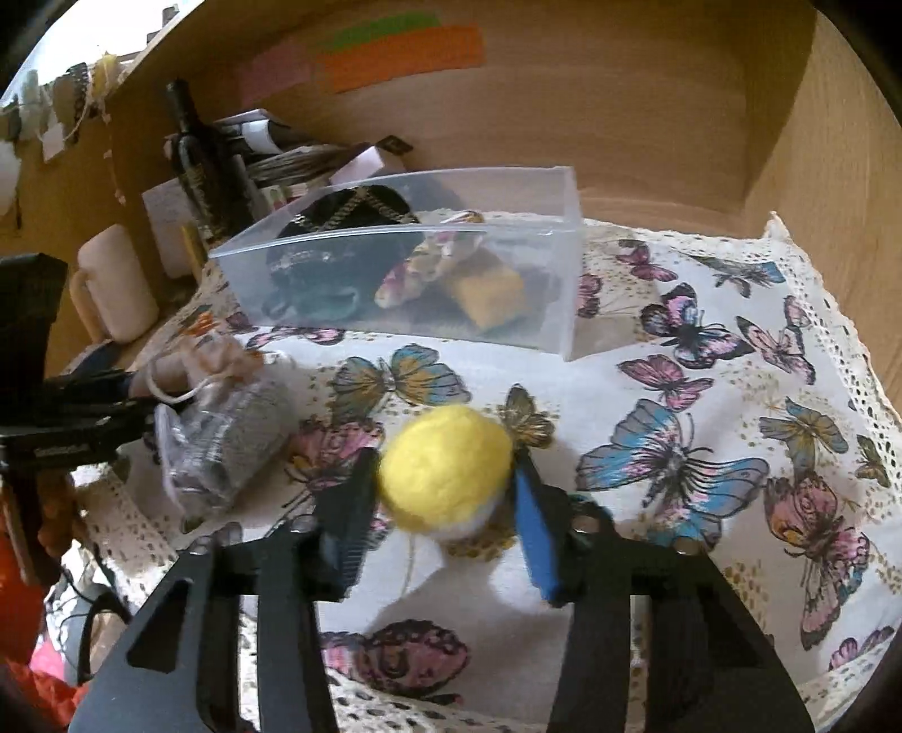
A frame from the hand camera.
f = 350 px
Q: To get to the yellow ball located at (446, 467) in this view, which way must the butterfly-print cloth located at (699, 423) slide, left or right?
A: left
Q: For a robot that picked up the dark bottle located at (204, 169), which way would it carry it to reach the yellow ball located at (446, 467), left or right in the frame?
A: right
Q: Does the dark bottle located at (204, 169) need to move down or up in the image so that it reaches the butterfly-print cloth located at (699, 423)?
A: down
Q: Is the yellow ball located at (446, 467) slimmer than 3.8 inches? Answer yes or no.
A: yes
